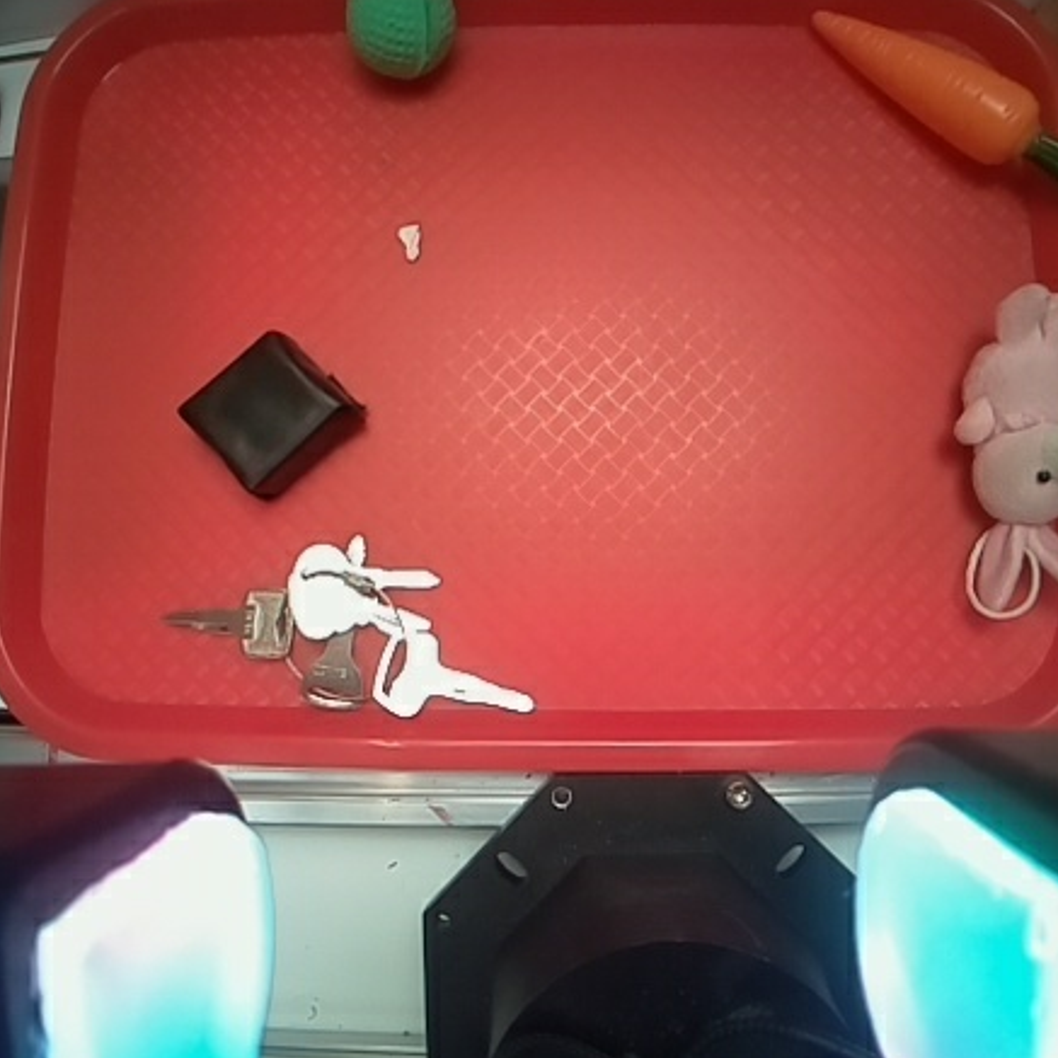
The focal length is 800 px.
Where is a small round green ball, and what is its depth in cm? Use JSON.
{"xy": [398, 15], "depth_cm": 31.1}
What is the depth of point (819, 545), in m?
0.322
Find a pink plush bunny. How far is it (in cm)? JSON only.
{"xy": [1037, 441], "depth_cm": 30.0}
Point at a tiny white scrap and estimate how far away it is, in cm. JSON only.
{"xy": [410, 238], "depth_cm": 33.1}
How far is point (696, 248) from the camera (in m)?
0.332
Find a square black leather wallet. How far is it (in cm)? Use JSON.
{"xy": [272, 410], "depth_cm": 31.1}
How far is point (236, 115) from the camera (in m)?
0.337
